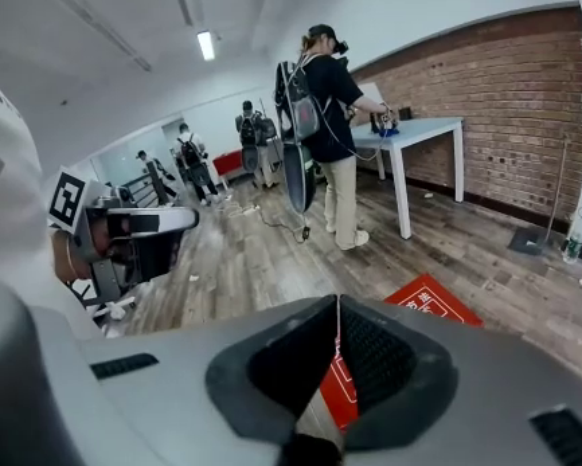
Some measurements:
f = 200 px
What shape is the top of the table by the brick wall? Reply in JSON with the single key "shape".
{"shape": "rectangular"}
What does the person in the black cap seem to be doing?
Handling something on a table
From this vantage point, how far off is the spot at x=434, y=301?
396 millimeters
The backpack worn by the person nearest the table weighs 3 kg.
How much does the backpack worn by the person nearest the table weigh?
3 kg
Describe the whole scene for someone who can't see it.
Several people wearing backpacks are spread around a room with a wood-look floor, white walls and a brick section on the right. The nearest one, in a black cap, dark T-shirt and light trousers, stands at a table with white legs. Dark gripper jaws fill the bottom of the view, with a red item with white markings lying on the floor beyond them.
